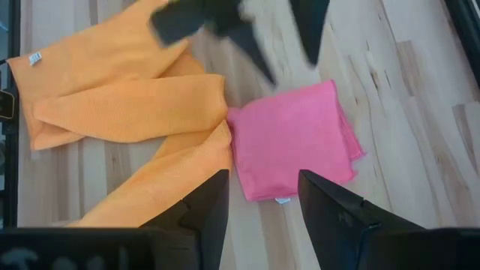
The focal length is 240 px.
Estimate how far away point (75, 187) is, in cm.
37.0
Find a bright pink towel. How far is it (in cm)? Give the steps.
Position in the image: (292, 132)
Opposite edges: (235, 159), (351, 128)
Span in pixels = √((351 − 235)² + (159 − 128)²) = 120 px
Physical span ≈ 17.8 cm
Depth = focal length × physical span ÷ span in pixels = 240 × 17.8 ÷ 120 = 35.6 cm
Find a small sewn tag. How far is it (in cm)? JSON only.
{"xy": [35, 57], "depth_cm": 41.0}
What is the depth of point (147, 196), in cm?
32.0
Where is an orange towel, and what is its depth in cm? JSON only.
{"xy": [112, 88], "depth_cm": 36.9}
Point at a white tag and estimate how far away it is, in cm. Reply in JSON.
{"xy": [282, 201], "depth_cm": 34.9}
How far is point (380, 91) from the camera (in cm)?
37.2
